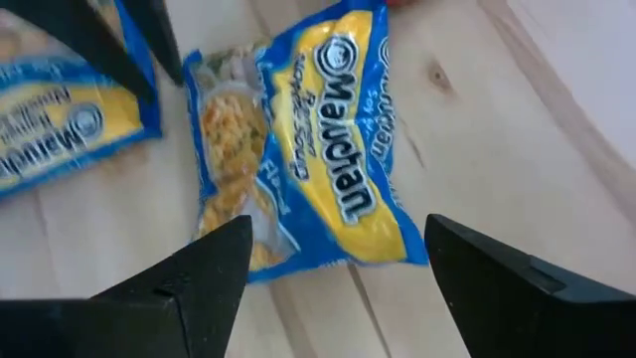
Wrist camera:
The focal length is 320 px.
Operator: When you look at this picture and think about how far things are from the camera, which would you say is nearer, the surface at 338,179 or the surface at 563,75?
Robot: the surface at 338,179
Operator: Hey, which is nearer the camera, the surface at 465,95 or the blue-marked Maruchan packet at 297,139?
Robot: the blue-marked Maruchan packet at 297,139
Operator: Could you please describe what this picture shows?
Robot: Two blue and yellow Maruchan packets lie on a pale wooden surface, with dark gripper fingers at the bottom and another dark object at the upper left.
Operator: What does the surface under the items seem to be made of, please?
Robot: Light-coloured wood
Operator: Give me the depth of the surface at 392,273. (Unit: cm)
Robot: 15.7 centimeters
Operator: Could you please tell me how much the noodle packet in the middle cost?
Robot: The photo doesn't show what the packet cost, so I can't tell.
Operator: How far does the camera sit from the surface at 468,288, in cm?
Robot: 8.3 centimeters
